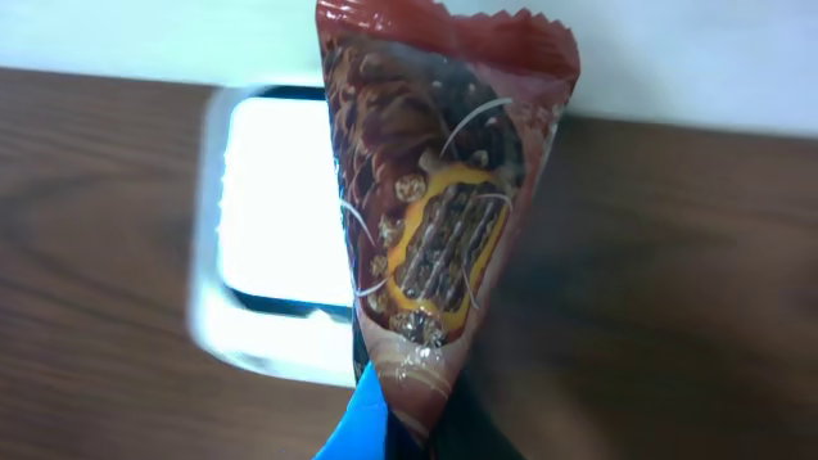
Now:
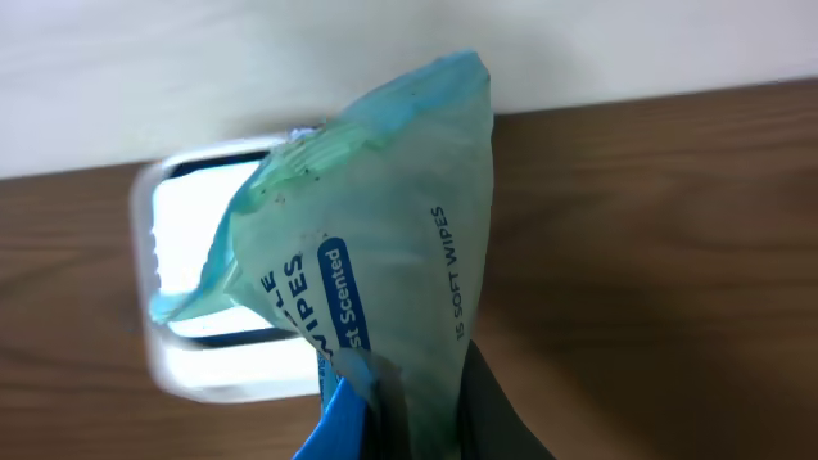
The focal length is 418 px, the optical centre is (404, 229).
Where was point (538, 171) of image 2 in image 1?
[651, 193]
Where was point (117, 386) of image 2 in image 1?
[145, 322]
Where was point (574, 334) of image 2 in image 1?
[661, 392]
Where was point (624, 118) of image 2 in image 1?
[769, 154]
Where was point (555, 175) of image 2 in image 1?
[670, 202]
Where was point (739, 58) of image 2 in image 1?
out of view
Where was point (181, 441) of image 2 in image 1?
[197, 398]
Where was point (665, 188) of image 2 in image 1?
[808, 246]
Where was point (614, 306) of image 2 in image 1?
[717, 371]
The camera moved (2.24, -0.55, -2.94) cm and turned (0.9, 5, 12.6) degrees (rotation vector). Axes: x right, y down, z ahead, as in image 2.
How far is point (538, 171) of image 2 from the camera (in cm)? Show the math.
Same point in image 1: (651, 193)
Lens distortion: small
Corrected for the turn = (651, 193) rotated by (-0.9, -5, -12.6) degrees = (592, 154)
Parallax in x = 592 - 538 = 54 px
Pixels from centre = 592 - 404 = 188 px
Depth = (focal length * move right - pixels from centre * move ahead) / parallax = (418 * 2.24 - 188 * (-2.94)) / 54 = (936.32 - (-552.72)) / 54 = 1489.04 / 54 = 27.6 cm
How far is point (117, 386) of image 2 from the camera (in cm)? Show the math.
Same point in image 1: (145, 322)
Lens distortion: small
Corrected for the turn = (145, 322) rotated by (-0.9, -5, -12.6) degrees = (120, 397)
Parallax in y = 397 - 386 = 11 px
Pixels from centre = 397 - 229 = 168 px
Depth = (focal length * move down - pixels from centre * move ahead) / parallax = (418 * (-0.55) - 168 * (-2.94)) / 11 = (-229.9 - (-493.92)) / 11 = 264.02 / 11 = 24.0 cm
